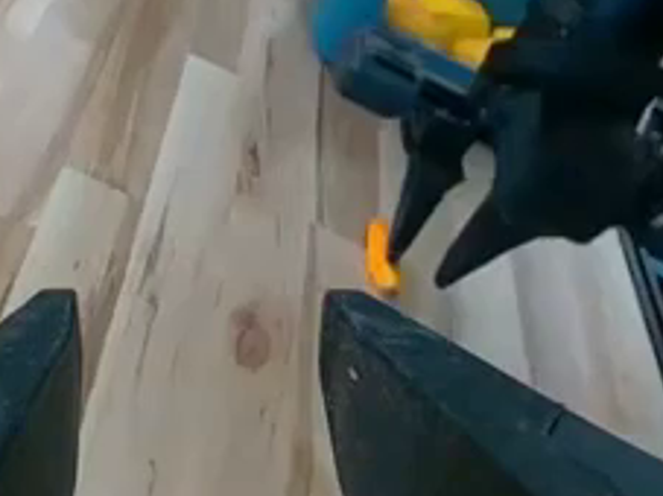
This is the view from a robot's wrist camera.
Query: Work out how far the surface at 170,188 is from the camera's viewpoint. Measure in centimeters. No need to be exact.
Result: 47
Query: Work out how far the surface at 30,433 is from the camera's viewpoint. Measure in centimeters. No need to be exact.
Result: 7
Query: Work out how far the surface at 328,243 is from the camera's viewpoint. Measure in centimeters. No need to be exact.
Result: 51
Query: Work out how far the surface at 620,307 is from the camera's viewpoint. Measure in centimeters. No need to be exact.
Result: 62
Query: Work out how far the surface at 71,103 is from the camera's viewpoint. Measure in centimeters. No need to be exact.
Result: 47
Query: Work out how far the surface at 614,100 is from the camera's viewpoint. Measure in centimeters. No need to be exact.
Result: 41
